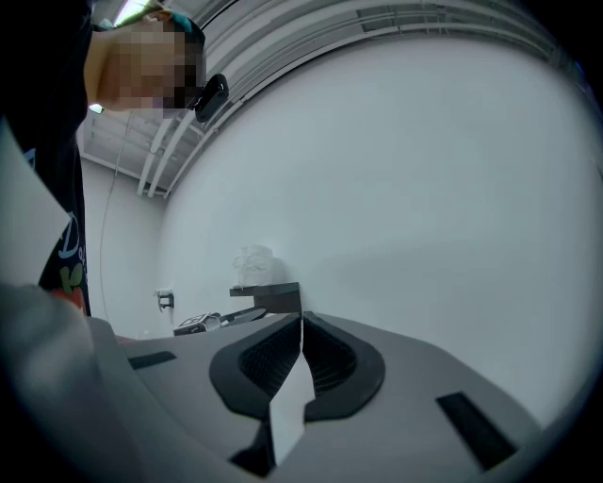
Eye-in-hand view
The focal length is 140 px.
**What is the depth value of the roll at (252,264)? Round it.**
0.33 meters

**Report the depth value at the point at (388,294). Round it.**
0.27 meters

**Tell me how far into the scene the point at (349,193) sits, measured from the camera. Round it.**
0.35 meters

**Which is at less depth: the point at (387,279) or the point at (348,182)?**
The point at (387,279)

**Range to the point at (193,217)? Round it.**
0.84 meters

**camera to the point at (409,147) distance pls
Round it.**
0.29 meters

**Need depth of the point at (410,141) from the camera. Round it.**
0.29 meters

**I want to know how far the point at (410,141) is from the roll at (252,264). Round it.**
0.53 meters

